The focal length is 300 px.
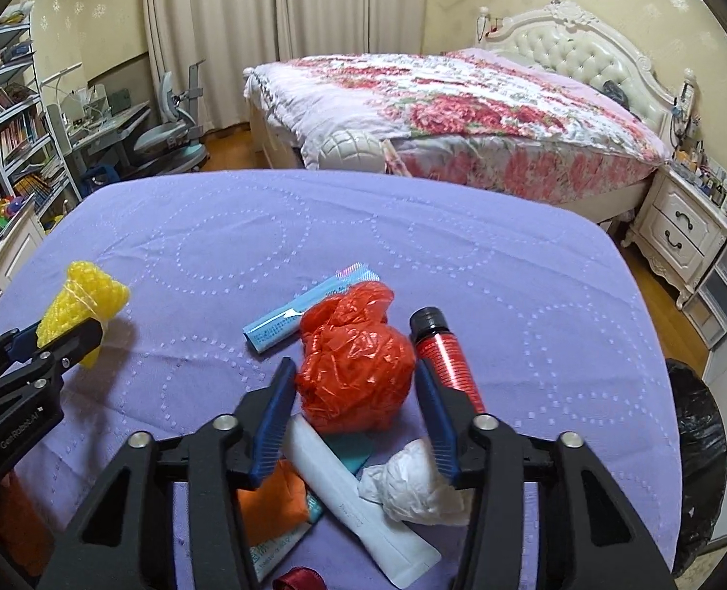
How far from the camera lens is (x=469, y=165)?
47.4cm

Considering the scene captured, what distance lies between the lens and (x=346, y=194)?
262mm

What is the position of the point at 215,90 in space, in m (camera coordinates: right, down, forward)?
(-1.217, -1.692, 1.840)

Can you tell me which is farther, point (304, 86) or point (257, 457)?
point (304, 86)

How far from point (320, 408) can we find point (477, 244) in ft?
0.558

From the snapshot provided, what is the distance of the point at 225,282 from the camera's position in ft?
0.634

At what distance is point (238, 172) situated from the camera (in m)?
0.307

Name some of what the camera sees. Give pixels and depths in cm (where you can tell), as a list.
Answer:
- white tube [357,503]: 9.6 cm
- white crumpled paper wad [411,488]: 8.7 cm
- black-lined trash bin [699,454]
- crumpled red plastic bag [355,361]: 10.9 cm
- orange packet [274,503]: 9.0 cm
- black cap [430,322]: 15.1 cm

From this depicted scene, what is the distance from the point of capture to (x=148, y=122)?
65.85 inches

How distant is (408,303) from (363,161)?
0.234 m

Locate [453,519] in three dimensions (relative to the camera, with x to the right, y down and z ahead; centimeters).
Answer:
(3.3, 8.1, 8.3)

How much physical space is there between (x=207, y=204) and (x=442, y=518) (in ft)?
1.024

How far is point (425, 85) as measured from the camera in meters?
0.636

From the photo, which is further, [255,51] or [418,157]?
[255,51]

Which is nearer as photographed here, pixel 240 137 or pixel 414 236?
pixel 414 236

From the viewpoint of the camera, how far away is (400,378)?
11.0 cm

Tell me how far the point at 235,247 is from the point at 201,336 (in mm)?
82

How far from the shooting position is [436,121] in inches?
17.03
